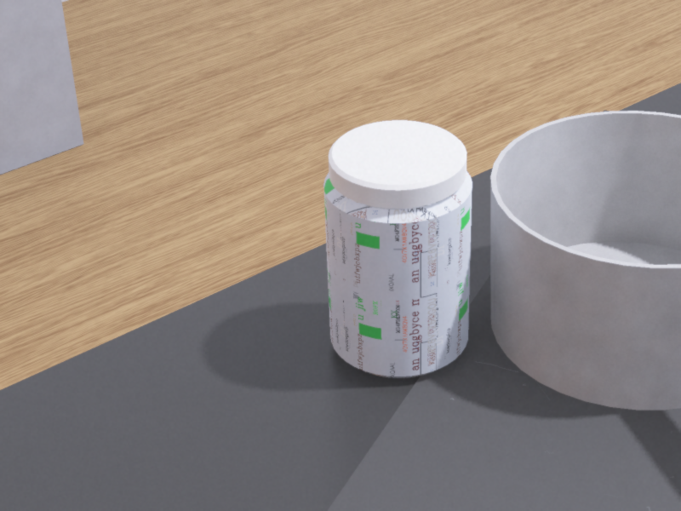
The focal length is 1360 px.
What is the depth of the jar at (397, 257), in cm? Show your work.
Real size ~ 14.3 cm
Edge pixels: (397, 120), (397, 377)
Apparent size = 377 - 120 = 257 px
Distance = focal length * real size / apparent size = 1360 * 14.3 / 257 = 75.7 cm
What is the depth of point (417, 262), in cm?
72.0
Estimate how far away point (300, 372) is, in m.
0.78
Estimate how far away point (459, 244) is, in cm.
73.2
